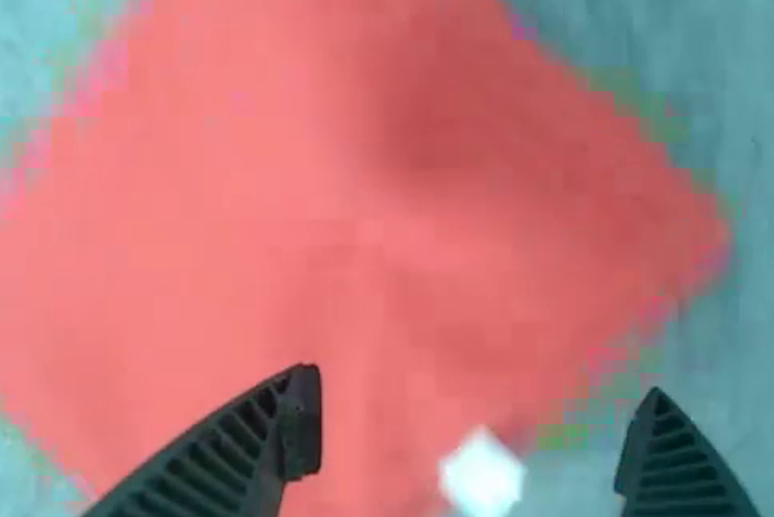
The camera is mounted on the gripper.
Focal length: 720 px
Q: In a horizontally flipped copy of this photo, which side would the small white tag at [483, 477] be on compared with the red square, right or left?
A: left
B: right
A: A: left
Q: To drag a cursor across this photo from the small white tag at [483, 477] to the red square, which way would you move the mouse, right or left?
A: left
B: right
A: A: left
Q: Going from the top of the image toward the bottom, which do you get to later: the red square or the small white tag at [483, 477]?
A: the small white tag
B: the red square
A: A: the small white tag
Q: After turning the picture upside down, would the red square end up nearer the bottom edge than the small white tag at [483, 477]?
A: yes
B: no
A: A: yes
